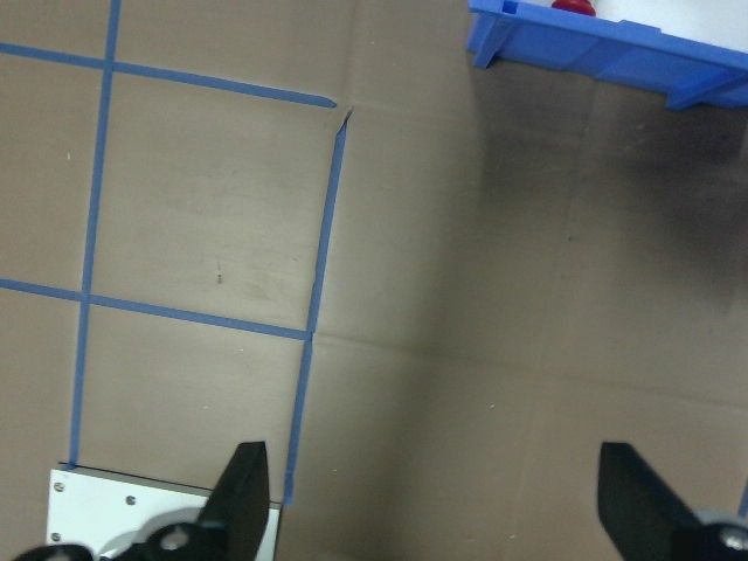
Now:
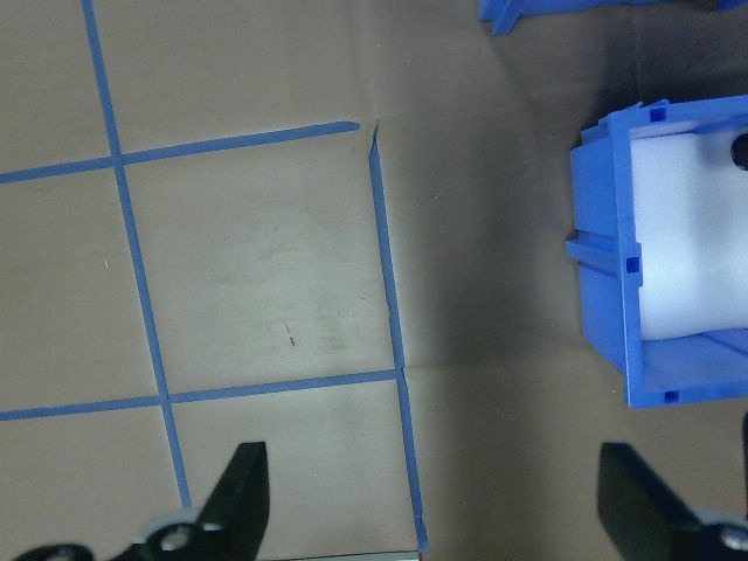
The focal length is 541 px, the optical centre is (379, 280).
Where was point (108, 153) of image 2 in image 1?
[101, 56]
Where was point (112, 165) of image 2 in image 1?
[102, 68]
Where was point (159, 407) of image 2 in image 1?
[78, 303]
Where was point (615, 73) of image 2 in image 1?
[566, 130]
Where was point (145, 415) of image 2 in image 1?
[62, 307]
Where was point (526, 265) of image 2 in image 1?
[445, 272]
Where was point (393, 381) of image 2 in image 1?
[301, 342]
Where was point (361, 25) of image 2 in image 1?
[364, 18]
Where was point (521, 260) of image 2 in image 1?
[443, 266]
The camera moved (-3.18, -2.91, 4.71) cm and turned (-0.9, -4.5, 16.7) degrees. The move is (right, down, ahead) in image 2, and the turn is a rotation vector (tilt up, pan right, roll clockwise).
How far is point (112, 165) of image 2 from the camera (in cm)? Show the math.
In image 1: (102, 68)
Lens distortion: small
Corrected for the turn = (102, 68) rotated by (0.9, 4.5, -16.7) degrees = (104, 147)
Disparity in y = 147 - 165 = -18 px
Pixels from centre = 147 - 280 = -133 px
Depth = (focal length · move down - pixels from centre · move ahead) / disparity = (541 · (-2.91) - (-133) · 4.71) / (-18) = (-1574.31 - (-626.43)) / (-18) = -947.88 / (-18) = 52.7 cm
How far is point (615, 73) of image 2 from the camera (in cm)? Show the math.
In image 1: (566, 130)
Lens distortion: small
Corrected for the turn = (566, 130) rotated by (0.9, 4.5, -16.7) degrees = (561, 61)
Disparity in x = 561 - 615 = -54 px
Pixels from centre = 561 - 379 = 182 px
Depth = (focal length · move right - pixels from centre · move ahead) / disparity = (541 · (-3.18) - 182 · 4.71) / (-54) = (-1720.38 - 857.22) / (-54) = -2577.6 / (-54) = 47.7 cm
